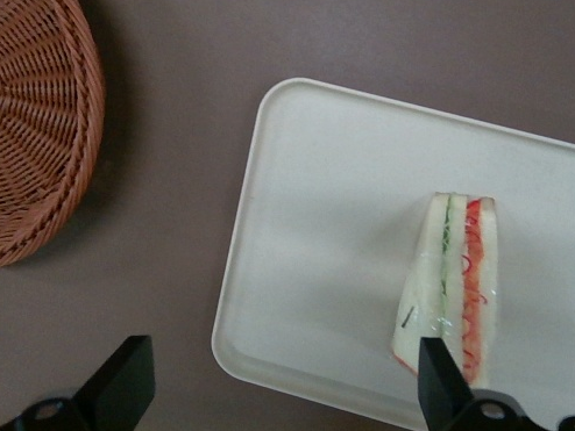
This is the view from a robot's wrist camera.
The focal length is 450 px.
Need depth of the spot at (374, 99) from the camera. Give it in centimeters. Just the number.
34
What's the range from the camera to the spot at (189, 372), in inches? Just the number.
17
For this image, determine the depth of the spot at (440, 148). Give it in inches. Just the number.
13
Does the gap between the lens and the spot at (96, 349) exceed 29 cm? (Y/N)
Y.
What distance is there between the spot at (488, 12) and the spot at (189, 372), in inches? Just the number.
16
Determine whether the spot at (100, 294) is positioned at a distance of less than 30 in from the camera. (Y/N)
Y.
